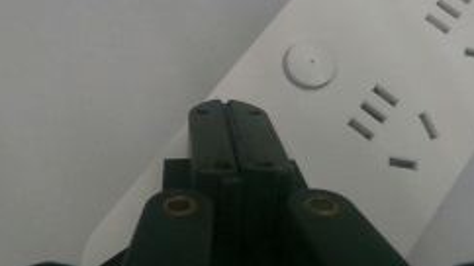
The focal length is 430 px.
Question: The round button at (308, 63) from the power strip at (449, 22), distance? No need to be exact.
Answer: 5 cm

